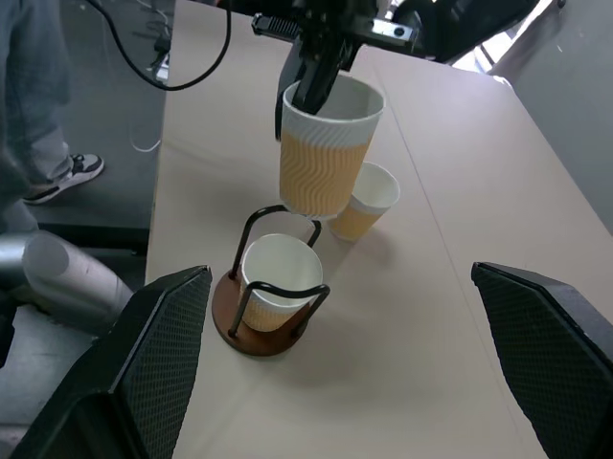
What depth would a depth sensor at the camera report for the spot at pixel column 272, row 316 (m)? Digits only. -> 0.332
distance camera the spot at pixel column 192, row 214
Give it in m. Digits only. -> 0.433
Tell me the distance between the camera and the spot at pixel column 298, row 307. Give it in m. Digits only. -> 0.322
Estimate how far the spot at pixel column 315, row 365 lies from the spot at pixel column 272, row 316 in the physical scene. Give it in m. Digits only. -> 0.090
